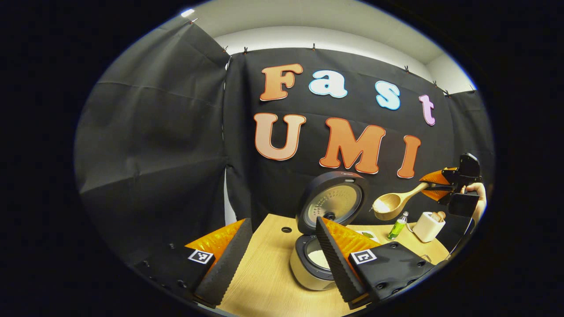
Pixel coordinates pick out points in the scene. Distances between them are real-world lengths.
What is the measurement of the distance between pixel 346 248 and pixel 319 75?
95.9 cm

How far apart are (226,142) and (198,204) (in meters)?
0.518

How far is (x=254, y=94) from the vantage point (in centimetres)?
84.0

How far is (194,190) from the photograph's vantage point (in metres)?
0.673

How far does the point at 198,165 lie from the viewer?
2.317 feet

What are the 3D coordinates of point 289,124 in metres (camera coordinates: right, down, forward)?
(0.042, -0.242, 0.808)

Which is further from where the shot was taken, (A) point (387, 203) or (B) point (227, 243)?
(A) point (387, 203)

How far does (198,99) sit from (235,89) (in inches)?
12.96

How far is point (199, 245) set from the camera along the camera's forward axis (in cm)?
7.9

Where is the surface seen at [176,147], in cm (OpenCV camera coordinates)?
(-51.7, -7.5, 54.6)

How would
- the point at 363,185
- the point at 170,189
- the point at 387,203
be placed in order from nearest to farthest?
1. the point at 387,203
2. the point at 363,185
3. the point at 170,189

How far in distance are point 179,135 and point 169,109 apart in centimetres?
16.1

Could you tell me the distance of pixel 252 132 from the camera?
0.923m

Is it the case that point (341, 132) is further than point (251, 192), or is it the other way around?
point (251, 192)

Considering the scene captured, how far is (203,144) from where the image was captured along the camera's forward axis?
0.746 meters

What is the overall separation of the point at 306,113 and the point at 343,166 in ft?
1.341

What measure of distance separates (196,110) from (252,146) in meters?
0.465

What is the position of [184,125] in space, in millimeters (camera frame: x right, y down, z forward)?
(-506, -206, 581)

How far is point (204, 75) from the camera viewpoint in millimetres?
625

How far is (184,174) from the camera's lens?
59.9 centimetres

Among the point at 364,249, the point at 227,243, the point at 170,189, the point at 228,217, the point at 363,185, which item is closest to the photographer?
the point at 364,249

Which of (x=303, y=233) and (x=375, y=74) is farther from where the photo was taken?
(x=375, y=74)

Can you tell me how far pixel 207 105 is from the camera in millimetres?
735
